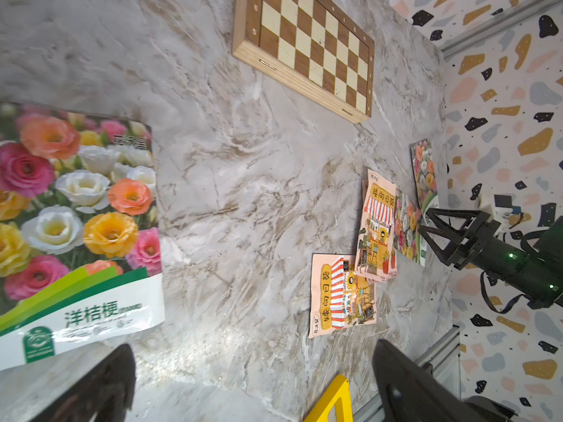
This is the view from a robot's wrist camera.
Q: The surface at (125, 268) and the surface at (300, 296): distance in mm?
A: 222mm
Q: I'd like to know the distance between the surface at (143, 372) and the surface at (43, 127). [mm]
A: 208mm
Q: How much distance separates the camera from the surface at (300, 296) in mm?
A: 329mm
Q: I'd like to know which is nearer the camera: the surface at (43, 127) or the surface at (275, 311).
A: The surface at (43, 127)
